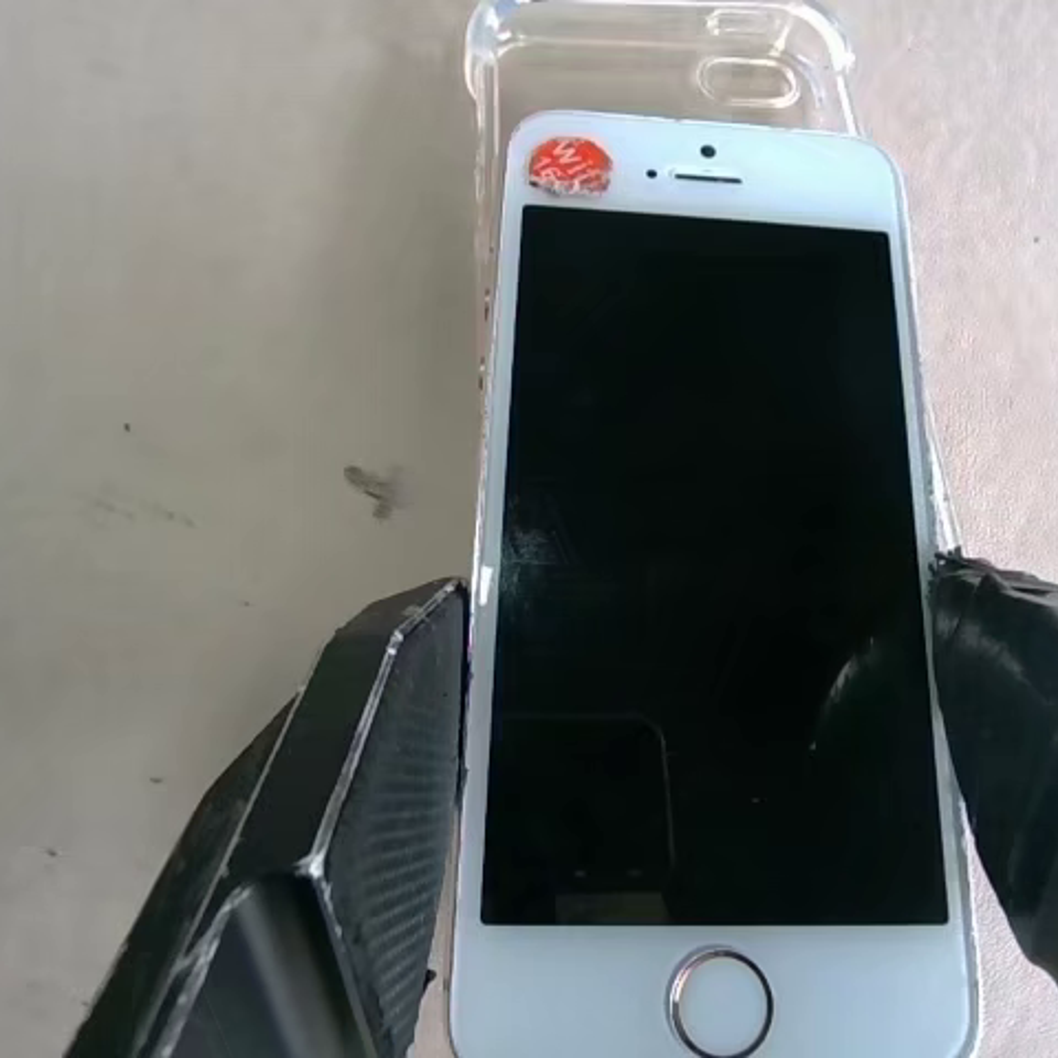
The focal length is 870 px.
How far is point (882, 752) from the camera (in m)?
0.095
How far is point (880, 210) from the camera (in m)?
0.118
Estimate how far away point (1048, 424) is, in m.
0.132
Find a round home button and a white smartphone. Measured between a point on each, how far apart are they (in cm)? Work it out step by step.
Round home button: pixel (721, 997), depth ≈ 8.6 cm
White smartphone: pixel (710, 858), depth ≈ 9.0 cm
Offset across the image ≈ 1.2 cm
Depth offset = 9.0 - 8.6 = 0.4 cm
Total distance = √(offset across the image² + depth offset²) = √(1.2² + 0.4²) = 1.3 cm
